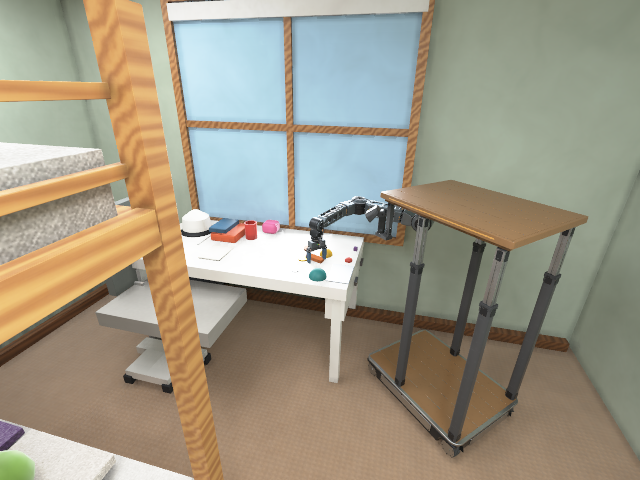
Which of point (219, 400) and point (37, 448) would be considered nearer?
point (37, 448)

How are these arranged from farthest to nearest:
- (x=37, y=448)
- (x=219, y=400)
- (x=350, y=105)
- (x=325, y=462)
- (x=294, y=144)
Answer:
1. (x=294, y=144)
2. (x=350, y=105)
3. (x=219, y=400)
4. (x=325, y=462)
5. (x=37, y=448)

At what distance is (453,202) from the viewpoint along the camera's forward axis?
1655 mm

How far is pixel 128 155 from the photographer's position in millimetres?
714

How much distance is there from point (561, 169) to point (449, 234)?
0.803 meters

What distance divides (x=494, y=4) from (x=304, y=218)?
5.917 feet

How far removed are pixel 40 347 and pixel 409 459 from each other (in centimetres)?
271.3

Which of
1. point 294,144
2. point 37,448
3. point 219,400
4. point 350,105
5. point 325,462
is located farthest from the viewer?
point 294,144

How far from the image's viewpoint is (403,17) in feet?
6.511

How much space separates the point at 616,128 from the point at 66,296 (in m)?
2.750

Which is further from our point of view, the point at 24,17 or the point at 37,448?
the point at 24,17

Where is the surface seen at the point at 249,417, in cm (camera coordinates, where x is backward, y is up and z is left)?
(-200.0, -106.7, 42.4)

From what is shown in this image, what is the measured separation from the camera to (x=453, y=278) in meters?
2.643

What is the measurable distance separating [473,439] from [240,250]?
1.795 meters

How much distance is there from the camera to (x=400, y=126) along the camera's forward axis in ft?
7.309

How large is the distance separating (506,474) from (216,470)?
4.878 ft

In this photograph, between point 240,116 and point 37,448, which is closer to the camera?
point 37,448

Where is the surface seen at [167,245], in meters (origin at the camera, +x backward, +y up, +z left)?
(-0.803, -0.013, 0.368)

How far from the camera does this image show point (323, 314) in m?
2.924

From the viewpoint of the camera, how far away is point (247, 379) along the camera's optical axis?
2261 mm

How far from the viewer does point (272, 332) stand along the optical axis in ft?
8.857

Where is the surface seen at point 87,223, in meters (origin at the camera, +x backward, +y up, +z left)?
(-0.705, 0.035, 0.493)

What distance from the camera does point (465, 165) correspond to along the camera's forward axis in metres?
2.291
